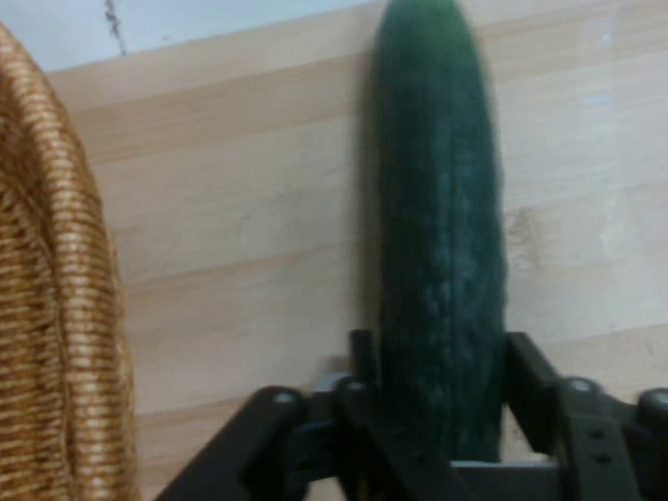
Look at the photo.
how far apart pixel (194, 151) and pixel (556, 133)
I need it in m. 0.13 m
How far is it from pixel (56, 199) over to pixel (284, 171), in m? 0.10 m
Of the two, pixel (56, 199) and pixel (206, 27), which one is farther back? pixel (206, 27)
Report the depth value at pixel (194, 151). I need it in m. 0.24 m
